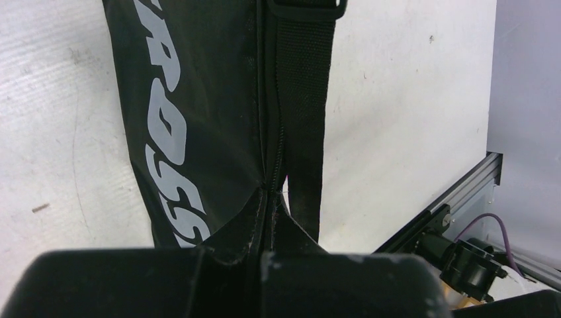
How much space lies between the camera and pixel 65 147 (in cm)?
23.4

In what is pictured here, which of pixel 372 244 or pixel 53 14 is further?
pixel 372 244

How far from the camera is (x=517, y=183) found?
67.5cm

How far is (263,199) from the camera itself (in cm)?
12.4

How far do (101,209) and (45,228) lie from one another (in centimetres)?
4.3

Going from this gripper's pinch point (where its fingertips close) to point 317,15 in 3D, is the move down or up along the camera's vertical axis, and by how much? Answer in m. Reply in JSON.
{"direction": "up", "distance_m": 0.061}

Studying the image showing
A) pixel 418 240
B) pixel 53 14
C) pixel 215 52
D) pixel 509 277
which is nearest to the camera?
pixel 215 52

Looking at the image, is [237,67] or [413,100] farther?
[413,100]

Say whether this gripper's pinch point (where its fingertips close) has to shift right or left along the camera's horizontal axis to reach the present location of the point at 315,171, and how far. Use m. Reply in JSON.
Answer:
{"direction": "right", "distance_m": 0.021}

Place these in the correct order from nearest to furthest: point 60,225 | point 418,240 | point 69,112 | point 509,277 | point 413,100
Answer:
point 69,112 < point 60,225 < point 413,100 < point 509,277 < point 418,240

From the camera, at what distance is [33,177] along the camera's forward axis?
229mm

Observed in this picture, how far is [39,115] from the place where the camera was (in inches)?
8.64

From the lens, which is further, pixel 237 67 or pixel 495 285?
pixel 495 285

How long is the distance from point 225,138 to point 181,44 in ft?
0.212

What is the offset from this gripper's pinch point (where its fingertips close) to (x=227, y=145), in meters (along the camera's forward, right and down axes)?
(0.010, -0.024, -0.026)

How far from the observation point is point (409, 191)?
52.5 cm

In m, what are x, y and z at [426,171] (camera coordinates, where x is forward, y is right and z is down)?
(0.535, 0.277, 0.016)

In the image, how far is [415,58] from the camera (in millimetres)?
425

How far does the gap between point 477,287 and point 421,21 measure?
457mm

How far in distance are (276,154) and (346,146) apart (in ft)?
0.976

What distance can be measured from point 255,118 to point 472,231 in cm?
82.1

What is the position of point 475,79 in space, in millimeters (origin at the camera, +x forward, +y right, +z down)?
(531, 369, -156)

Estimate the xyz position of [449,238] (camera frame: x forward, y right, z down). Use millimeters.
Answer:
(670, 403, 178)

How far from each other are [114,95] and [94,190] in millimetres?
87

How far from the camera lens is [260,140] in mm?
123

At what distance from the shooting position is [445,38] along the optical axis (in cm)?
44.7

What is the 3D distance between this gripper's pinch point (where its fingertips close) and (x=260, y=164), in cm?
2.6
